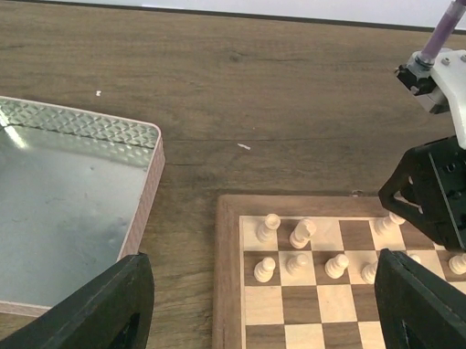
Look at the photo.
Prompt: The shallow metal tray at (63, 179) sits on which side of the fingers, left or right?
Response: Left.

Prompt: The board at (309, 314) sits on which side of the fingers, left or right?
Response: Right.

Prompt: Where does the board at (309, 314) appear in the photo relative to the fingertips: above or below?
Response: Below.

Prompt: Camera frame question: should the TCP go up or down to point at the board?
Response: Down.

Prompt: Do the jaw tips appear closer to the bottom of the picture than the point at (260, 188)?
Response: Yes.

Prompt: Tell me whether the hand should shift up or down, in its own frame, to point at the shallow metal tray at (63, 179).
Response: Down.

